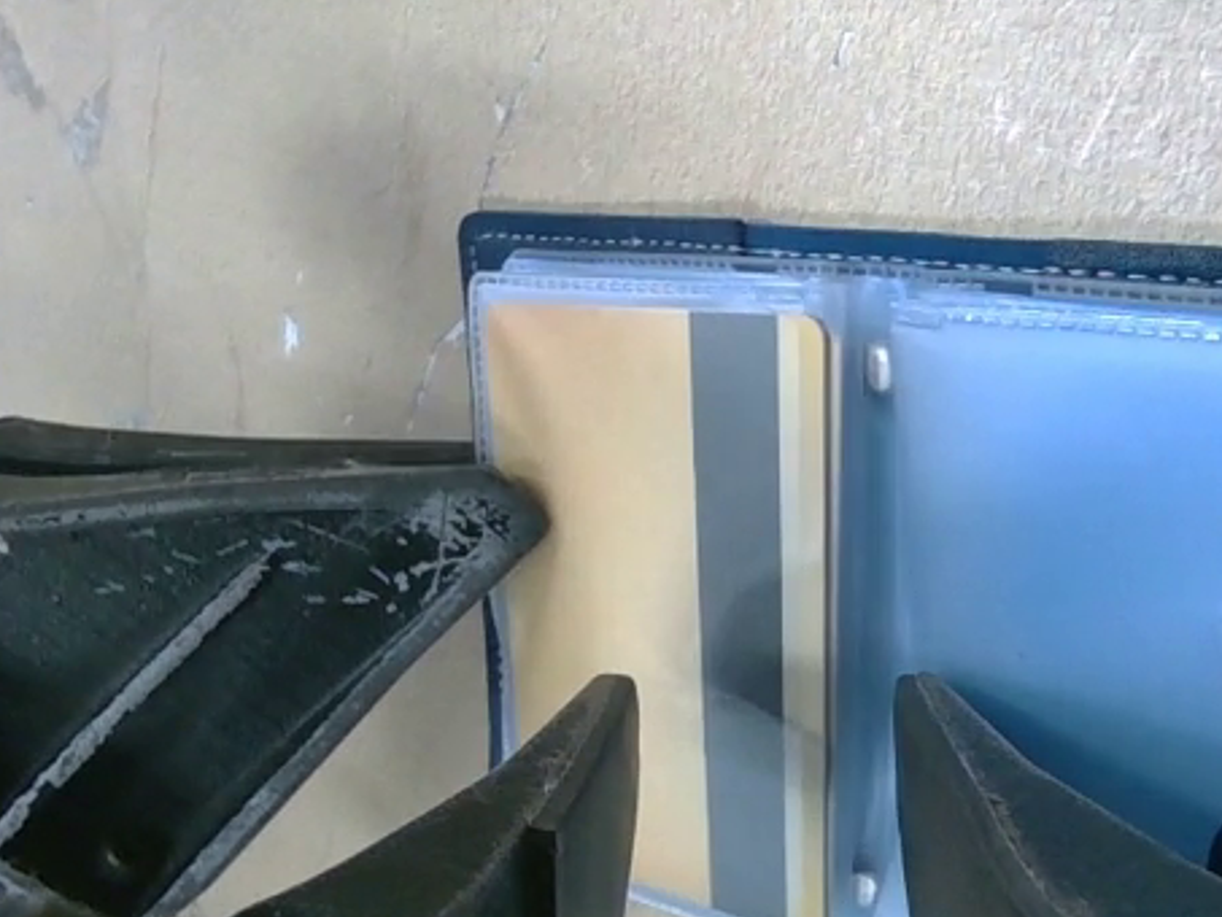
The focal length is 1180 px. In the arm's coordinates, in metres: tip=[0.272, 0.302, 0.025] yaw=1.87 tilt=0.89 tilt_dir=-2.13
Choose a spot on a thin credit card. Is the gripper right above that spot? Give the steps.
Thin credit card: at (659, 403)
Going straight down, the gripper lands at: (787, 688)
Error right in the image ≈ -0.018 m
Error up in the image ≈ 0.036 m
Image right, in the arm's axes = (cos(yaw), sin(yaw)) = (cos(1.87), sin(1.87)) = (-0.295, 0.956)
Image up, in the arm's axes = (-sin(yaw), cos(yaw)) = (-0.956, -0.295)
Move = error right · image right + error up · image up = -0.018 · (-0.295, 0.956) + 0.036 · (-0.956, -0.295) = (-0.029, -0.028) m
New position = tip + move = (0.272, 0.302) + (-0.029, -0.028) = (0.243, 0.274) m
Distance to move = √((-0.029)² + (-0.028)²) = 0.040 m
Lined up (within 0.02 m)? 0.040 ≥ 0.02, so no
